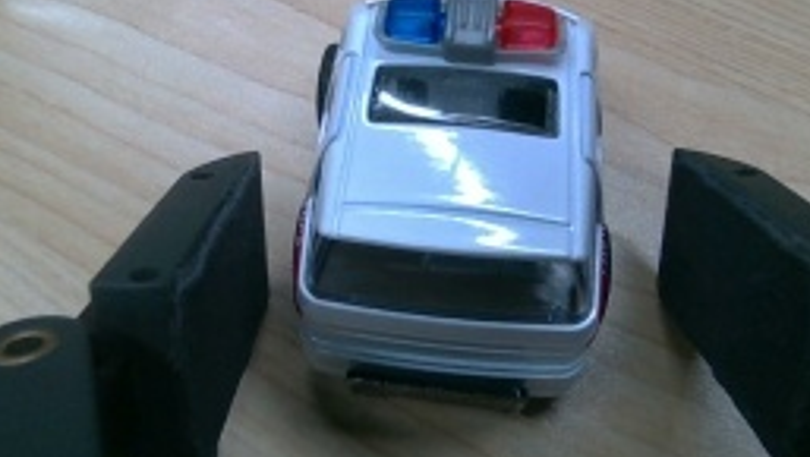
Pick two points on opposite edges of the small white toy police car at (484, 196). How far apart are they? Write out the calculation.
True span: about 3.3 cm
Edges: (314, 176), (602, 211)
Span in the image = sqrt((602 - 314)^2 + (211 - 176)^2) = 290 px
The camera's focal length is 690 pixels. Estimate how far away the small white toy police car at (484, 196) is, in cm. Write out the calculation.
Distance = focal length * true span / span in the image = 690 * 3.3 / 290 = 7.9 cm
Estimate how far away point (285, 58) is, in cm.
12.9
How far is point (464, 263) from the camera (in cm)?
7.5
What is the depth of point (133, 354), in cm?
6.2
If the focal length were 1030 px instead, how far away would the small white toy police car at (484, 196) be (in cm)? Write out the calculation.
Distance = focal length * true span / span in the image = 1030 * 3.3 / 290 = 11.7 cm
